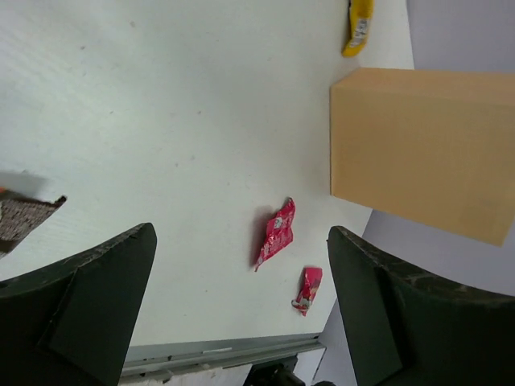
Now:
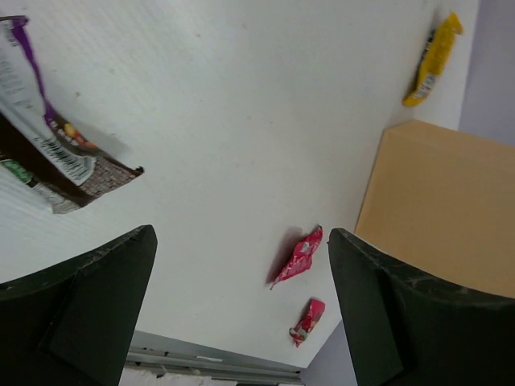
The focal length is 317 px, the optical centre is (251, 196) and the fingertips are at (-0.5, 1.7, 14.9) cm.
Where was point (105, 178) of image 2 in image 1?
[20, 219]
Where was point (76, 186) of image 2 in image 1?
out of view
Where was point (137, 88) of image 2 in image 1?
[30, 119]
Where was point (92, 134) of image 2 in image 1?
out of view
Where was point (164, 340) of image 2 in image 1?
[161, 347]
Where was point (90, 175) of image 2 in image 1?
[0, 221]
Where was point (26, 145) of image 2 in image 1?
out of view
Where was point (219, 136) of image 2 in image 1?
[144, 141]
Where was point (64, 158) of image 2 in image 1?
out of view
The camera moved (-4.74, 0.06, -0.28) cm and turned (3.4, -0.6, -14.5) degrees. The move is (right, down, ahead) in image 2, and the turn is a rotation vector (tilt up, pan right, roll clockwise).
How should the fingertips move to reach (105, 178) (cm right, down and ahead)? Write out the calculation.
Match in image 1: (20, 219)
Lens distortion: small
With the camera's turn undone = (20, 219) rotated by (-3.4, 0.6, 14.5) degrees = (24, 180)
Shift in x = 24 − 105 = -81 px
Pixels from centre = 24 − 251 = -227 px
Depth = (focal length × move right − pixels from centre × move ahead) / shift = (317 × (-4.74) − (-227) × (-0.28)) / (-81) = (-1502.58 − 63.56) / (-81) = -1566.14 / (-81) = 19.3 cm
Right of the camera = (x − centre x) × depth / focal length = (105 − 251) × 19.3 / 317 = -8.9 cm
Down from the camera = (y − centre y) × depth / focal length = (178 − 196) × 19.3 / 317 = -1.1 cm
From the fingertips = (right, down, depth) − fingertips = (-8.9, -1.1, 19.3) − (-0.5, 1.7, 14.9) = (-8.4, -2.8, 4.4) cm
Would the fingertips close on that exact spot? no
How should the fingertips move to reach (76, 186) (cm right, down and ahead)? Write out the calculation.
Match in image 1: out of view, so can't triangulate
Depth by eye ≈ 17.7 cm
Right of the camera = (x − centre x) × depth / focal length = (76 − 251) × 17.7 / 317 = -9.8 cm
Down from the camera = (y − centre y) × depth / focal length = (186 − 196) × 17.7 / 317 = -0.6 cm
From the fingertips = (right, down, depth) − fingertips = (-9.8, -0.6, 17.7) − (-0.5, 1.7, 14.9) = (-9.3, -2.3, 2.8) cm
Would the fingertips close on that exact spot? no
